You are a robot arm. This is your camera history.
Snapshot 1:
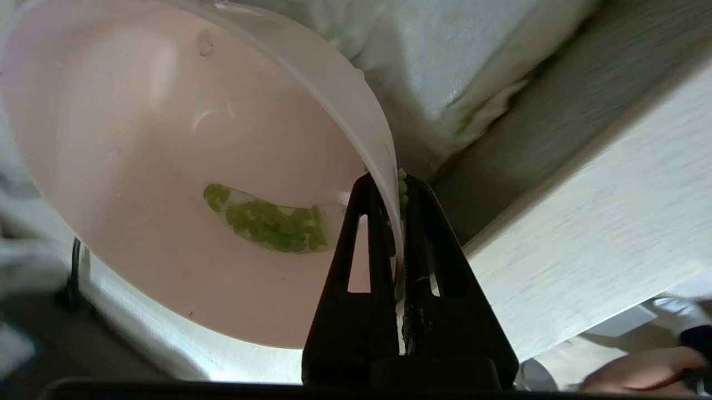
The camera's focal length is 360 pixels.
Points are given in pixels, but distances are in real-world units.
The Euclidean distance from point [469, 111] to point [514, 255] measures 205 mm.
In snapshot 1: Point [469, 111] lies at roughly 395 mm from the camera.
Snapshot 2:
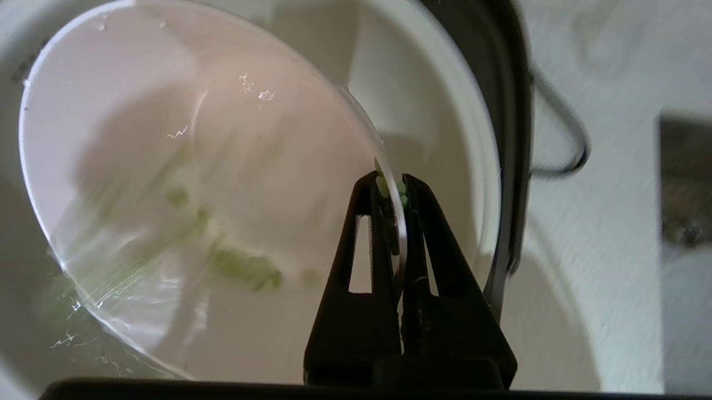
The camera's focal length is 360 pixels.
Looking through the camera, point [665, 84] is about 379 mm away.
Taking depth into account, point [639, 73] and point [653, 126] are 59 mm apart.
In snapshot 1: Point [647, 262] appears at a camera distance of 213 mm.
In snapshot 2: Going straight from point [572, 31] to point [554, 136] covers 113 mm.
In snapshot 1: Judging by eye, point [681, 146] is 184 mm from the camera.
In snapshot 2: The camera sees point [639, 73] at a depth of 376 mm.
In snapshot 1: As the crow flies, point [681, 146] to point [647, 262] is 72 mm.
